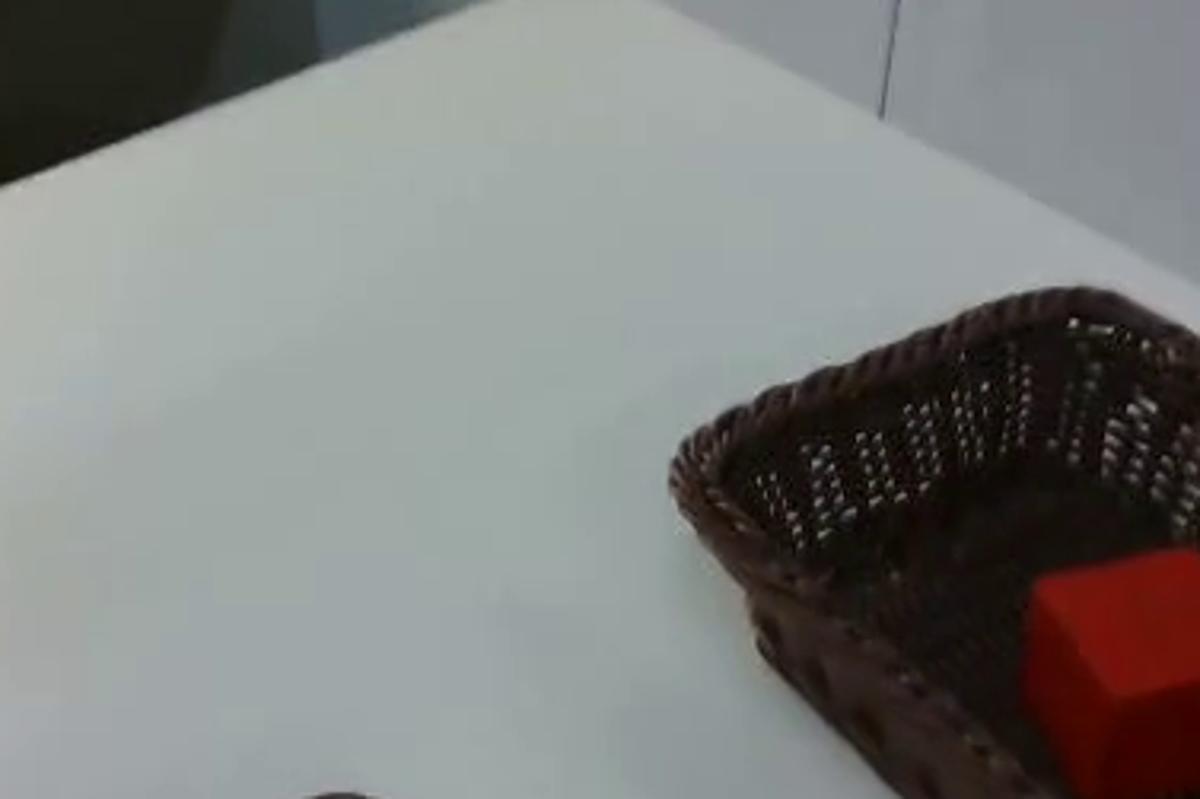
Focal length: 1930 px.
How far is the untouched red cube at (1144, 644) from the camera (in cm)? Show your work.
Physical span ≈ 6.8 cm
Endpoints: (1124, 563), (1182, 794)
Apparent span = √((1182 − 1124)² + (794 − 563)²) = 238 px
Depth = focal length × physical span / apparent span = 1930 × 6.8 / 238 = 55.1 cm
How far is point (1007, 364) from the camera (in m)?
0.665
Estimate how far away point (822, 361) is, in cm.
76.9
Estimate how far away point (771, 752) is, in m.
0.614
